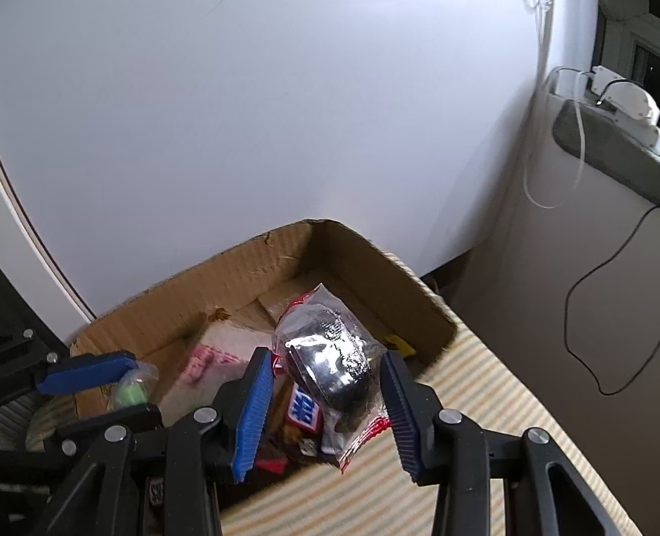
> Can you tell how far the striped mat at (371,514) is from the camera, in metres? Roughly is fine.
~0.16 metres
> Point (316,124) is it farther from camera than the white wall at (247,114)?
yes
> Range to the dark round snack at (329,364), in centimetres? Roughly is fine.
~11 centimetres
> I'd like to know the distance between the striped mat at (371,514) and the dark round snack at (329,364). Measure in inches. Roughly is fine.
~5 inches
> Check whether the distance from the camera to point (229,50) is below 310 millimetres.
yes
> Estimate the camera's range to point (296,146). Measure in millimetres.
~227 millimetres
